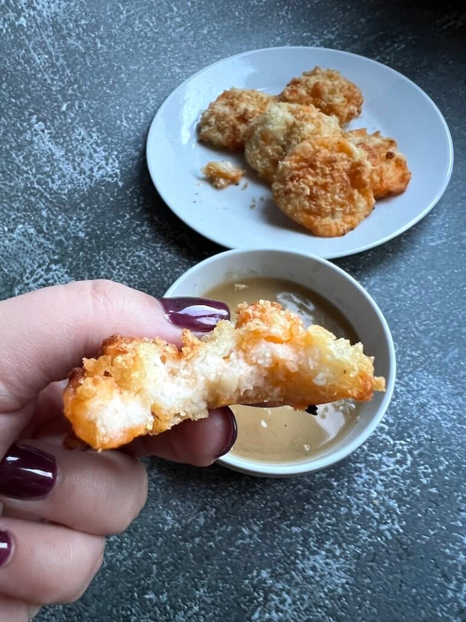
- Less than 25 centimeters between the lens and the spot at pixel x=78, y=105? Return a boolean.
= False
- Is the white dipping bowl or the white ceramic plate at x=256, y=201 the nearer one?
= white dipping bowl
- Give the depth of the crumb on plate at x=223, y=173 relative to the camera. (in centimeters) No need to be exact.
= 50
- camera to the spot at pixel x=373, y=237 distance pls
(in centimeters) No need to be exact.
= 46
- The spot at pixel x=369, y=412 is further than the spot at pixel x=259, y=359 by how much in centimeters? No need to be exact.
= 10
- Please estimate how far the white dipping bowl at x=335, y=295 lies from the white ceramic plate at x=256, y=201. (in centimeters) No need to be exact.
= 10
